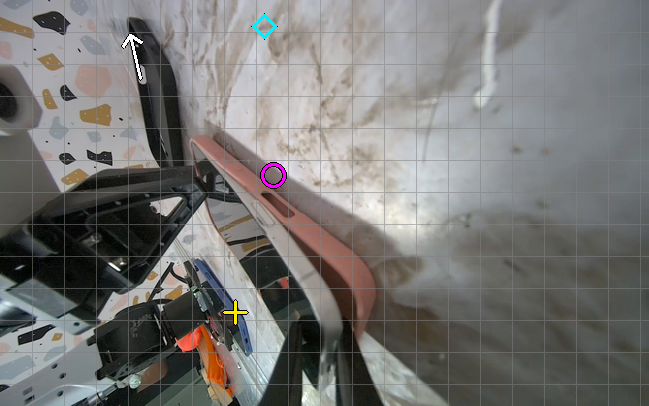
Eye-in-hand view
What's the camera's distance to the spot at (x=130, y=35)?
~19.2 cm
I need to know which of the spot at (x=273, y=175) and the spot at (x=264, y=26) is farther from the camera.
The spot at (x=273, y=175)
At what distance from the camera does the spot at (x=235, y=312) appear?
~26.8 cm
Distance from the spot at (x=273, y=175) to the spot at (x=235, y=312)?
~22.1 cm
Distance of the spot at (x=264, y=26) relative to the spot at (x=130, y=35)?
~19.2 cm
